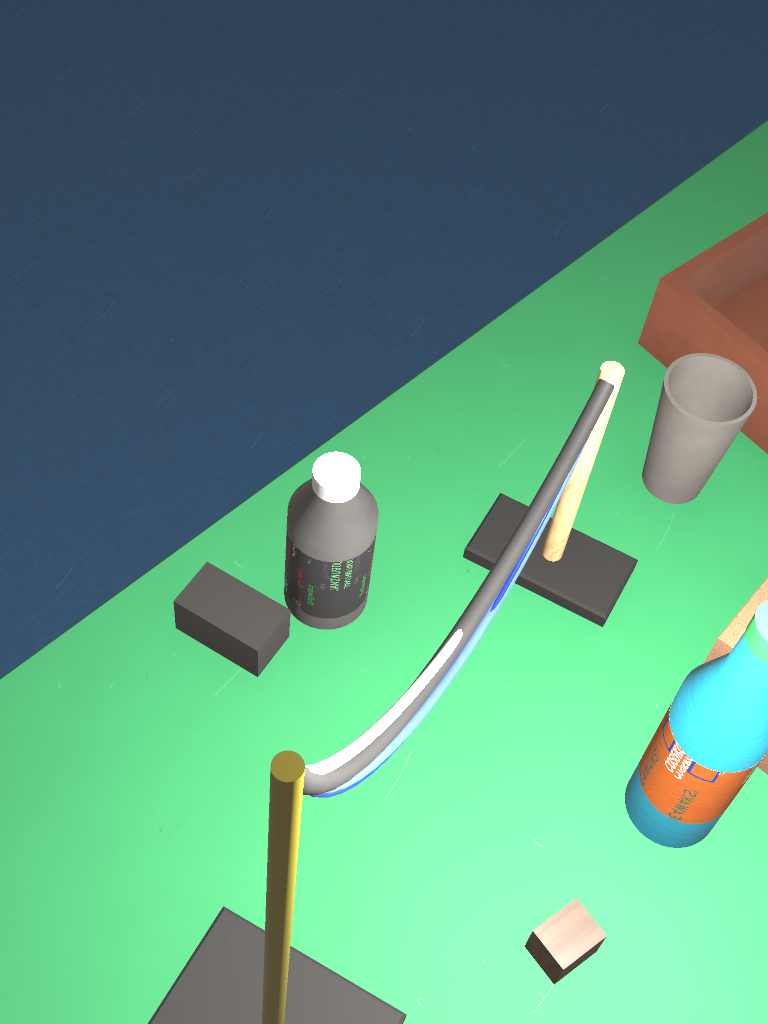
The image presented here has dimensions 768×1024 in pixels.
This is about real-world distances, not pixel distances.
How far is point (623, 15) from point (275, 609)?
183.8 centimetres

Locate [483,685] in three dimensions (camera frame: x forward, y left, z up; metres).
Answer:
(0.932, -0.067, -0.118)

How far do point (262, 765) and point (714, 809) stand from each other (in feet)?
0.93

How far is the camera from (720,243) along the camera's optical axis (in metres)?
1.09

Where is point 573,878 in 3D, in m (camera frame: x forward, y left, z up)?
(0.859, -0.118, -0.229)

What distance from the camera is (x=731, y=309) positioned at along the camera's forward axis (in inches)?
45.38

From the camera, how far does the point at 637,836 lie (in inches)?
34.59

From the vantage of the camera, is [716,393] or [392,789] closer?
[392,789]

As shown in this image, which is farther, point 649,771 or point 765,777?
point 765,777

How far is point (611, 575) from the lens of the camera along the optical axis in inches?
38.35

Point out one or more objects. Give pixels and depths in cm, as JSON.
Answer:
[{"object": "block", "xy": [565, 940], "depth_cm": 80.6}]

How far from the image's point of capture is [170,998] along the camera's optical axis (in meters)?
0.78

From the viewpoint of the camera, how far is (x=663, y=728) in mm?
810

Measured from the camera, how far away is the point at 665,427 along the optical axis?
973 mm

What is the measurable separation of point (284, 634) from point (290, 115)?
145.1 cm

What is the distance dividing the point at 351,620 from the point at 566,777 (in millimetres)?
180

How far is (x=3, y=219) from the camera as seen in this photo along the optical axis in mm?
2004

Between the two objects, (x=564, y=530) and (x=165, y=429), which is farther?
(x=165, y=429)
